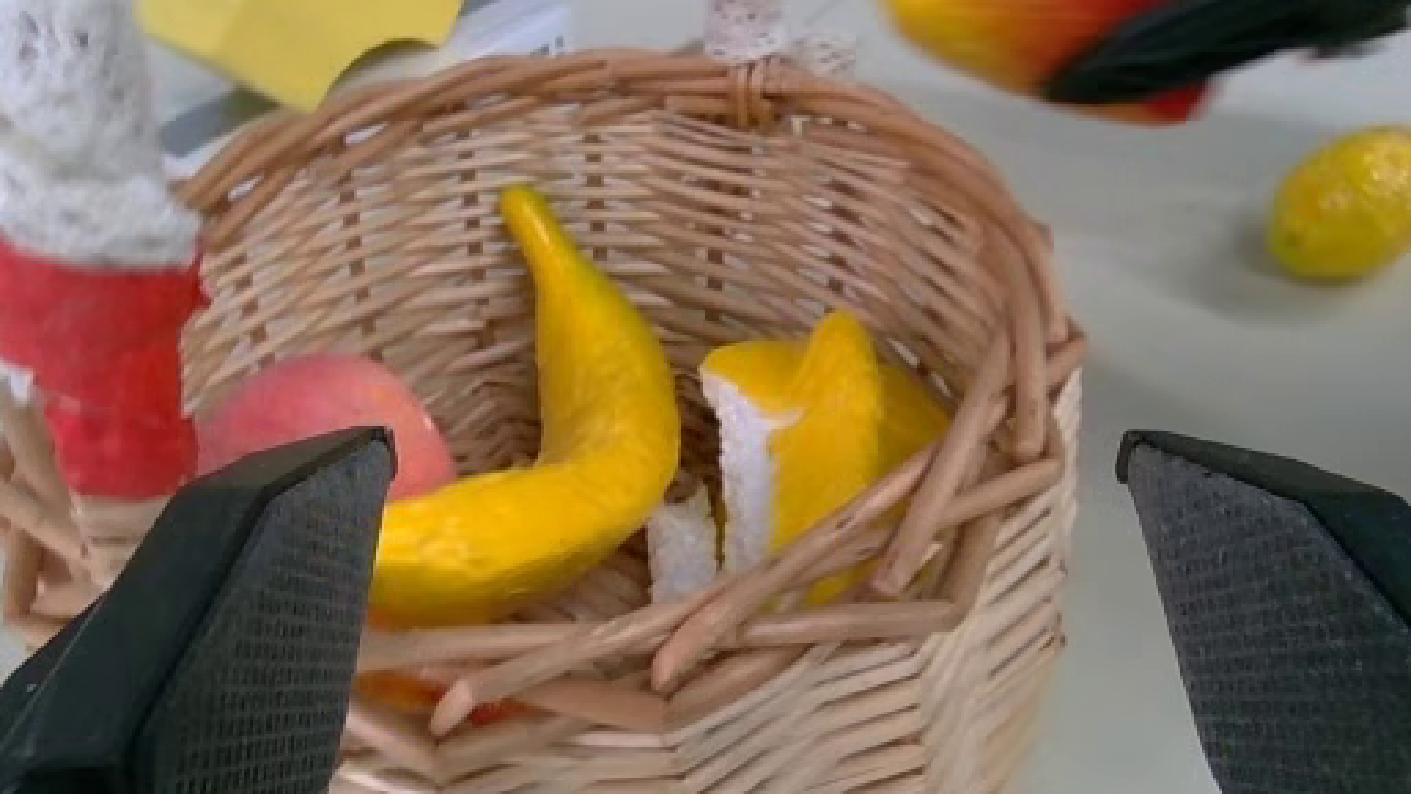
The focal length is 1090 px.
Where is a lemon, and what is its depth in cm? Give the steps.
Location: (1362, 199)
Endpoints: (1325, 146), (1398, 256)
Span in the image = sqrt((1398 - 1325)^2 + (256 - 146)^2) = 132 px
Real span ≈ 4.3 cm
Depth = focal length * real span / span in the image = 1090 * 4.3 / 132 = 35.5 cm
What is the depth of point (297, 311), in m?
0.275
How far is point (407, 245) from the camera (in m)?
0.290
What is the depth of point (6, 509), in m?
0.165
